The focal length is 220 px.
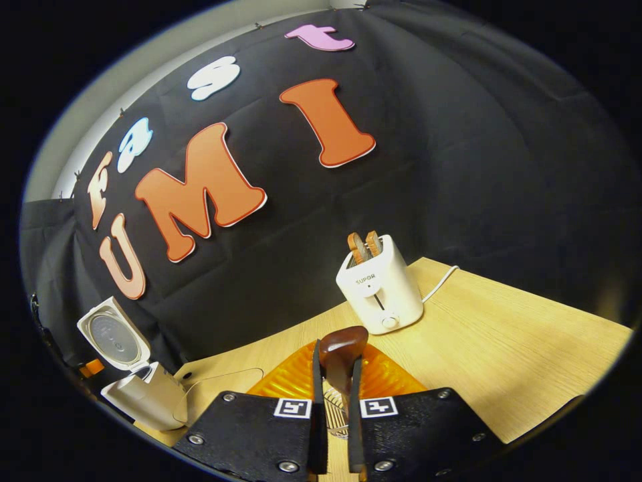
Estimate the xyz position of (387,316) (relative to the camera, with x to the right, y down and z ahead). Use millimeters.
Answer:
(119, 155, 350)

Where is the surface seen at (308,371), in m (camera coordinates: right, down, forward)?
(-0.007, 0.073, 0.088)

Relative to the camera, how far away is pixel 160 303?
0.569 m

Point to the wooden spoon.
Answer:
[341, 348]

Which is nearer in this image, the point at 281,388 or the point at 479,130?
the point at 281,388

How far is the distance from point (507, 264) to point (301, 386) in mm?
664

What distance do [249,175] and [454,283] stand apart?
0.571 metres

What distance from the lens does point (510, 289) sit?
0.871 ft

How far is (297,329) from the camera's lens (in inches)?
22.86

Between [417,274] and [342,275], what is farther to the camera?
[417,274]

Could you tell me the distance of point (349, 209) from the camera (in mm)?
548

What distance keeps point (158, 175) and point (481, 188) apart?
0.935 meters

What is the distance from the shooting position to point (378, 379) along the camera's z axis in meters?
0.078

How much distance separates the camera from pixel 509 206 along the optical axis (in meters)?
0.408

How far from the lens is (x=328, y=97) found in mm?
465

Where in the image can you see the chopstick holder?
(336,412)

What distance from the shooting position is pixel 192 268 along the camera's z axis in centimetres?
54.9

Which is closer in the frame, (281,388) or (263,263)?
(281,388)

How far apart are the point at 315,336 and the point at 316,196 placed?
1.309ft
